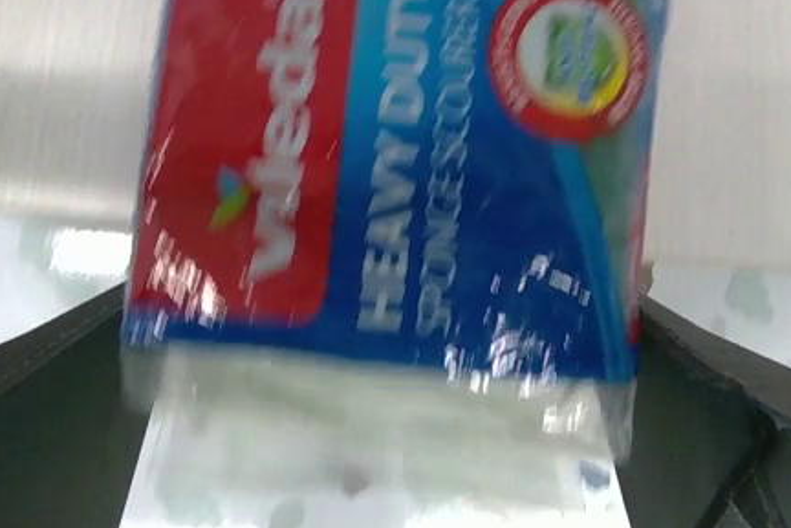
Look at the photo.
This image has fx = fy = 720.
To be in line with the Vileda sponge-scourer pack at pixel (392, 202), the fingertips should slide 5 mm right.
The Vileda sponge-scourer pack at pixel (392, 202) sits 97 mm from the camera.
